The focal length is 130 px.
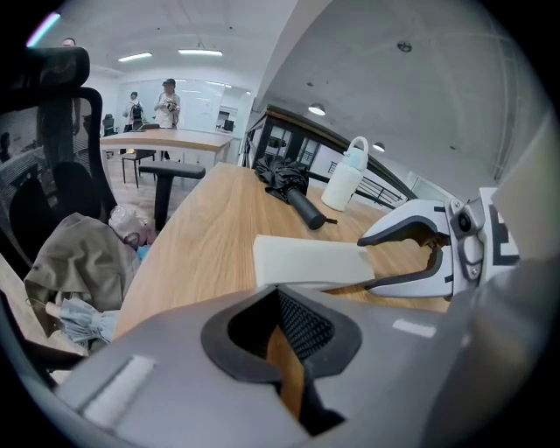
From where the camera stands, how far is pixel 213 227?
0.16 meters

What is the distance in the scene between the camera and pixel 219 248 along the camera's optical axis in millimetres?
139

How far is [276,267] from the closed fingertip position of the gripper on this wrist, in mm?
19

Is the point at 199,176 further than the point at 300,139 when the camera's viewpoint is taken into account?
No

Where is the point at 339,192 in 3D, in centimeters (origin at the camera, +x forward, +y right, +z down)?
(34.5, 18.2, -7.5)

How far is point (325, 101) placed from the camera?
3.67 metres

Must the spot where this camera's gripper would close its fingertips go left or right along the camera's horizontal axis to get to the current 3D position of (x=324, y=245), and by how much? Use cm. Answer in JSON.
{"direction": "right", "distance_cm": 5.4}

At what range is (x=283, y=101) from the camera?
4.24 meters

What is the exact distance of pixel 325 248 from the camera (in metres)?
0.16

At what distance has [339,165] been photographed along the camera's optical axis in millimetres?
333

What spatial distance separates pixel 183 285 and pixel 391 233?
0.22 m

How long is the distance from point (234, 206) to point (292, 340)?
0.20m

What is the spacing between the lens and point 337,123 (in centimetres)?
453.3

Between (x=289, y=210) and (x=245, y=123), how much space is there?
551.4 cm

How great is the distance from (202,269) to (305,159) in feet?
22.17

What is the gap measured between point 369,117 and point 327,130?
210.56 inches

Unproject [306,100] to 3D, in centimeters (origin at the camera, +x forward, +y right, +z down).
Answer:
(392.5, 119.8, -457.1)

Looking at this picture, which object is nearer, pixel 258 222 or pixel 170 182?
pixel 258 222

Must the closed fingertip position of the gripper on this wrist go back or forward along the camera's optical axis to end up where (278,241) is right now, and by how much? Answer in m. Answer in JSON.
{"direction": "forward", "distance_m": 0.036}

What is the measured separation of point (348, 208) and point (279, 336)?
441 millimetres

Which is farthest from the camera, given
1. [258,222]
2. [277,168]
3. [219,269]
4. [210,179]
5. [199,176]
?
[199,176]

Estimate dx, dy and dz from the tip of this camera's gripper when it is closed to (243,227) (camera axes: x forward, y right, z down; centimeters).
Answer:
(7.0, -5.2, -4.1)

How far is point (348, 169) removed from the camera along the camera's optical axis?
0.31 m

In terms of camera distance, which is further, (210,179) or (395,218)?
(210,179)

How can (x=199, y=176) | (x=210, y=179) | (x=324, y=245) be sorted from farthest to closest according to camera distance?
(x=199, y=176)
(x=210, y=179)
(x=324, y=245)

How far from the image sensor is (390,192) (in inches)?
160.51

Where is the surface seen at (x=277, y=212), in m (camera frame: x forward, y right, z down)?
(0.247, 0.004, -0.014)
